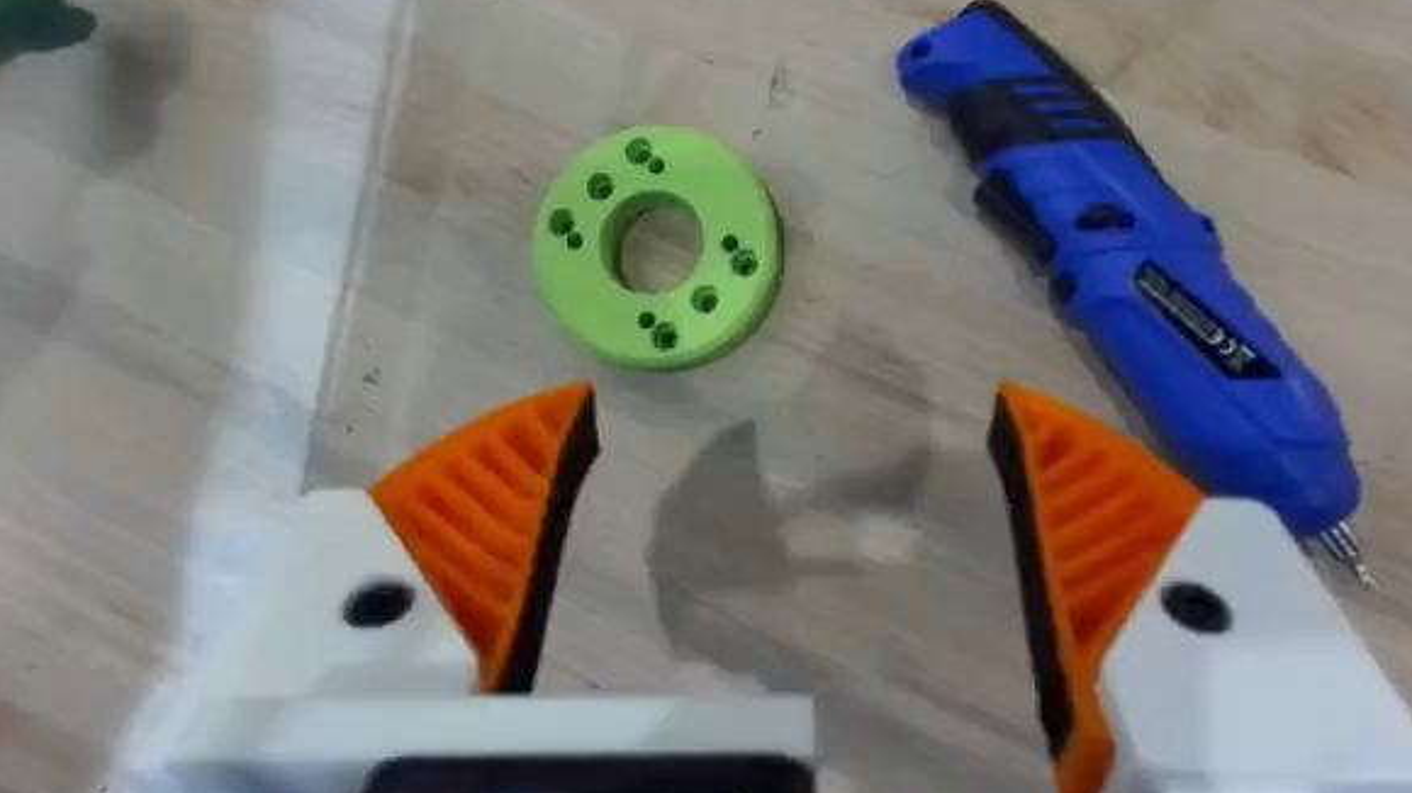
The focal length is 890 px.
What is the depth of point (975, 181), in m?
0.325
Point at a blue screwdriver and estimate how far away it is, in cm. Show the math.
Pixel: (1142, 295)
Opposite edges: (946, 20), (1365, 567)
Size in the image = sqrt((1365 - 946)^2 + (567 - 20)^2) = 689 px
True size ≈ 22.7 cm
Depth = focal length * true size / size in the image = 890 * 22.7 / 689 = 29.3 cm
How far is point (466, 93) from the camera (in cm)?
35.5
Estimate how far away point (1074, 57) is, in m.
0.326
